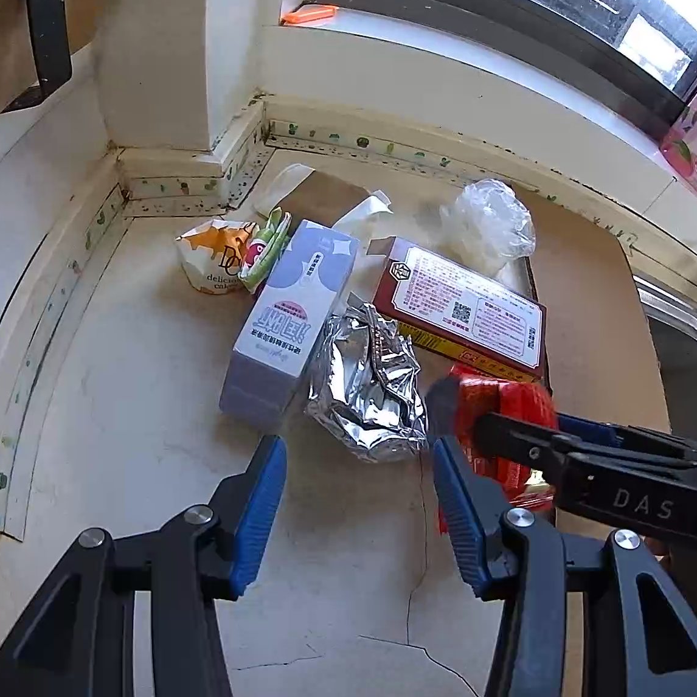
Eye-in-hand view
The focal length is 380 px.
width check, the crumpled foil bag at [367, 388] vs 20 cm: is it wider
(A) Yes (B) No
B
I'm curious how long the lilac carton at [288, 315] is.
(A) 5.5 cm (B) 11.2 cm
B
How far is the red wrapper at [514, 401] from where the picture was taken?
(A) 17.2 cm (B) 36.2 cm
A
What distance is the green-pink wrapper at [264, 249] from the camera at?
(A) 87.9 cm (B) 41.2 cm (C) 19.3 cm (D) 9.0 cm
C
What's the minimum gripper opening that fits around the lilac carton at [288, 315]?
(A) 1.7 cm (B) 5.5 cm (C) 2.5 cm (D) 3.7 cm
D
Depth-wise, which is further back, the crumpled foil bag at [367, 388] or the white label at [468, 309]?
(A) the white label (B) the crumpled foil bag
A
